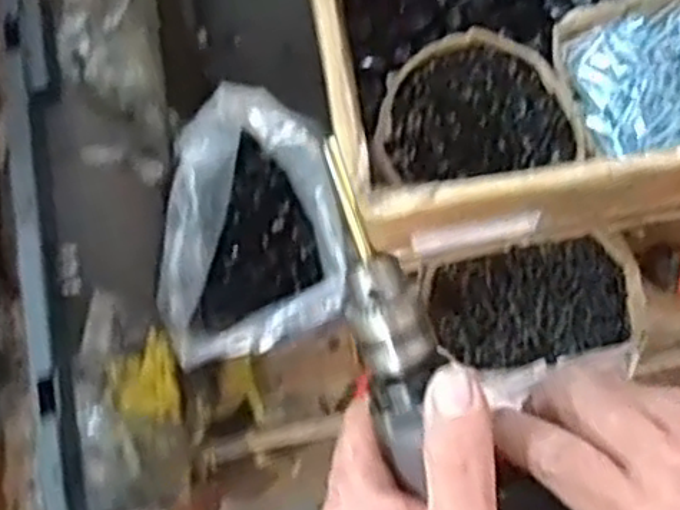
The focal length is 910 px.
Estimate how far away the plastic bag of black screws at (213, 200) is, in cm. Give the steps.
Opposite edges: (249, 86), (230, 360)
True size: about 20.8 cm
Size in the image = sqrt((249 - 230)^2 + (360 - 86)^2) = 275 px
Distance = focal length * true size / size in the image = 910 * 20.8 / 275 = 68.8 cm
